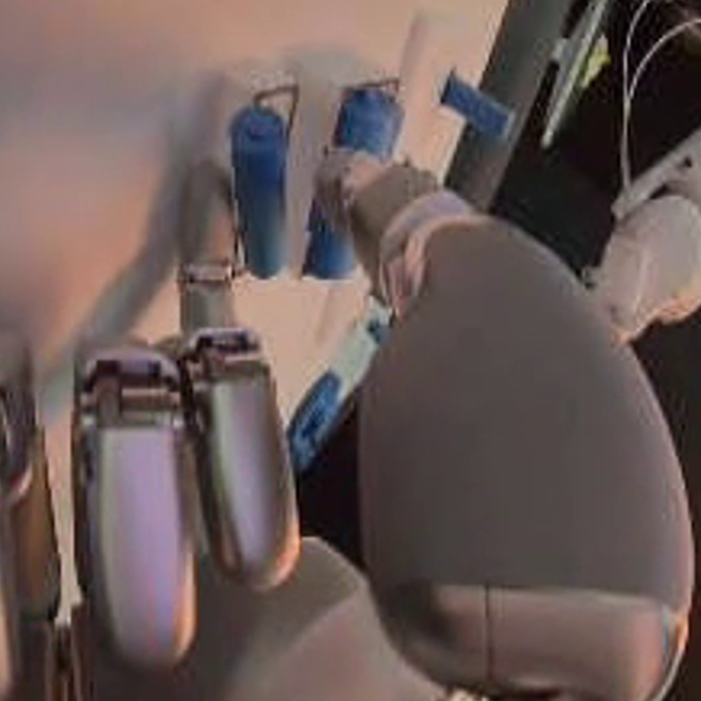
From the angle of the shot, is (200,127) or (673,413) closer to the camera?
(200,127)

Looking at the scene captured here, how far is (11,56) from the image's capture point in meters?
0.056

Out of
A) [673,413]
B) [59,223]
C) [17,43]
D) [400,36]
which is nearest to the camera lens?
[17,43]

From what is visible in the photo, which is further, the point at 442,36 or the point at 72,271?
the point at 442,36

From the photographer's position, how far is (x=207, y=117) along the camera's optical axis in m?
0.109

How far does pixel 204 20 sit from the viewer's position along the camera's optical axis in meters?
0.091

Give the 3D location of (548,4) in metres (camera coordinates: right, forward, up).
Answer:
(0.231, 0.394, 0.298)

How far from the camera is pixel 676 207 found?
0.337 meters

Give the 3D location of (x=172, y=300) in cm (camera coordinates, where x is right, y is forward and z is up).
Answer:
(-6.0, 13.7, 1.3)

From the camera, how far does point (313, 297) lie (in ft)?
0.800

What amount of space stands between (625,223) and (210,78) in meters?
0.391

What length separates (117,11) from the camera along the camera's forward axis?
0.070 metres

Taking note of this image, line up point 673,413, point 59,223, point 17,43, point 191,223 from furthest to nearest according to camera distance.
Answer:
1. point 673,413
2. point 191,223
3. point 59,223
4. point 17,43

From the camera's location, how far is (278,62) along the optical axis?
12.1 cm

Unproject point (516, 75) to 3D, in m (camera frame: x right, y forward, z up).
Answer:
(0.187, 0.415, 0.233)

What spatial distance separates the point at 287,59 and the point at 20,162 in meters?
0.086

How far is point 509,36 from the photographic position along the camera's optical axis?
322 millimetres

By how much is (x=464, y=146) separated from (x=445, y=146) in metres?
0.077

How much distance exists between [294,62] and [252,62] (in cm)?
2.0

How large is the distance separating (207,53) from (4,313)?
0.245 feet

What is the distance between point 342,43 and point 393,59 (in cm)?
4.6

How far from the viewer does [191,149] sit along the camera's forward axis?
0.362 ft
